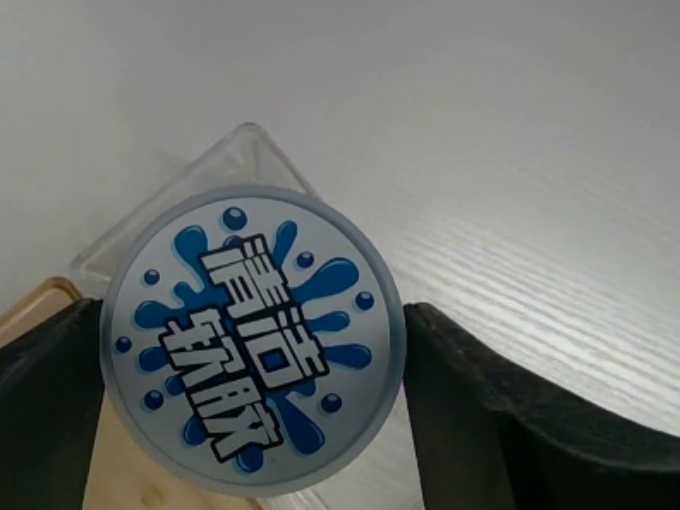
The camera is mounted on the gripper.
Find the depth of the round tub located at x=251, y=340. Tell me briefly. About 5.3 inches.
Work out how far the surface at x=38, y=225 is from the camera's viewpoint. Tell me briefly. Maybe 10.7 inches.
Give me the range from the camera to the surface at x=397, y=33. Tell me briefly. The camera is 11.8 inches from the surface at x=397, y=33.
Is the surface at x=93, y=234 less than 20 inches from the camera? Answer yes or no. Yes
Estimate how far from the lens the surface at x=308, y=260 is. Tell me briefly. Its depth is about 5.3 inches.
Does the surface at x=332, y=433 sit beyond the 2 inches mark from the camera? Answer yes or no. Yes
What distance is there between the surface at x=332, y=433 and the round tub located at x=251, y=340? Tell me briefly. They're about 0.9 inches apart.
